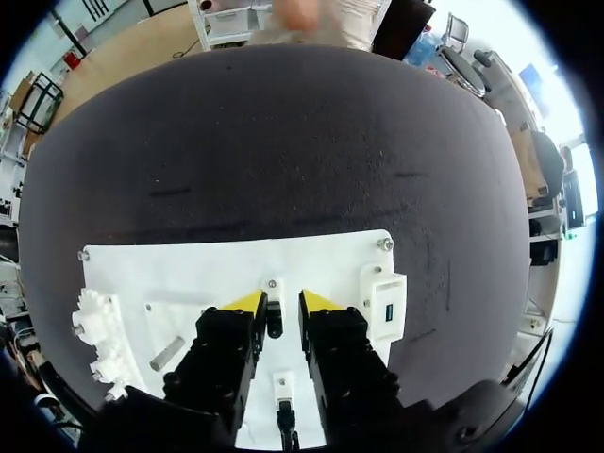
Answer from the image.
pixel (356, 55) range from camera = 17.0 cm
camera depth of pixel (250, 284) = 12.9 cm
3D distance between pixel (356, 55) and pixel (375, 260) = 23.3 cm
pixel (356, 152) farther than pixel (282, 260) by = 2.1 cm
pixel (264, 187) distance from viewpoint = 14.4 cm
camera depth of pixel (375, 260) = 13.5 cm
